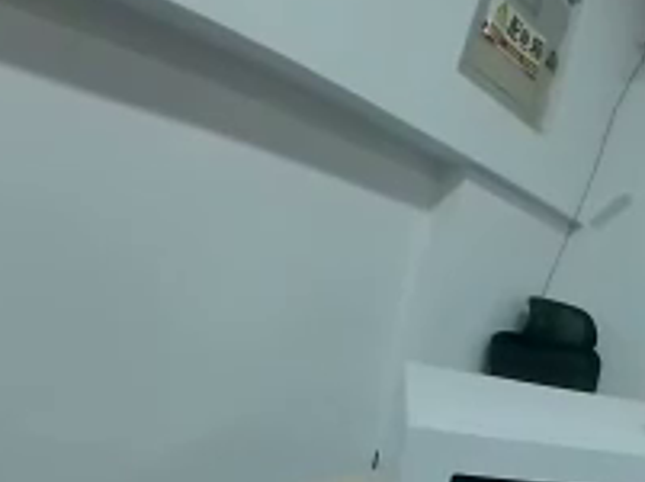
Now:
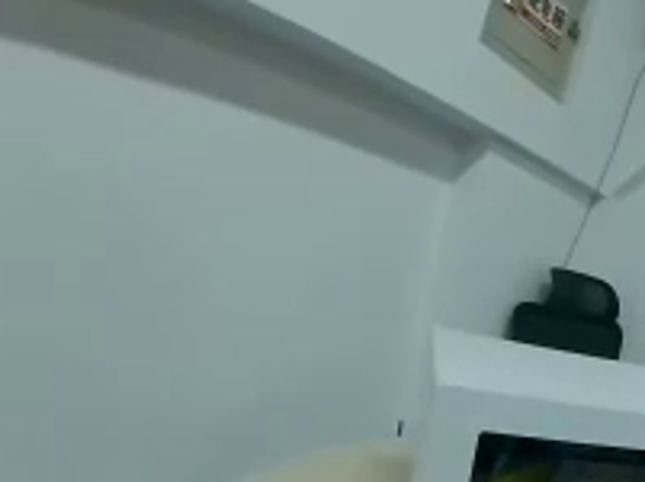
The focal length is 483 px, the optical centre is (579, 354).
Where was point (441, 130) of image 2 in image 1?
[419, 159]
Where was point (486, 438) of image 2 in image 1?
[458, 480]
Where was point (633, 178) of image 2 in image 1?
[610, 207]
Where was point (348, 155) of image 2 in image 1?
[325, 184]
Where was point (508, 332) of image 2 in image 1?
[484, 364]
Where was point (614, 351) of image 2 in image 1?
[592, 382]
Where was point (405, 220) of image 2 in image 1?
[383, 249]
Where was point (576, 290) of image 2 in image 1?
[554, 319]
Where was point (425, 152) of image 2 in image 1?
[402, 181]
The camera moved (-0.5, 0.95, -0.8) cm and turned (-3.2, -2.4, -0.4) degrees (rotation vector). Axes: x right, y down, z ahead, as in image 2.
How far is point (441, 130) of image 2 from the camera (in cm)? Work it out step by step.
Match in image 1: (419, 159)
Lens distortion: too large to triangulate
Estimated depth ≈ 129.1 cm
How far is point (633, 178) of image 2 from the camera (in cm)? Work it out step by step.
Match in image 1: (610, 207)
Lens distortion: small
With the camera's turn undone = (610, 207) rotated by (3.2, 2.4, 0.4) degrees = (632, 177)
Parallax in x = 632 - 633 = -1 px, too small to triangulate
Estimated depth ≈ 186.7 cm
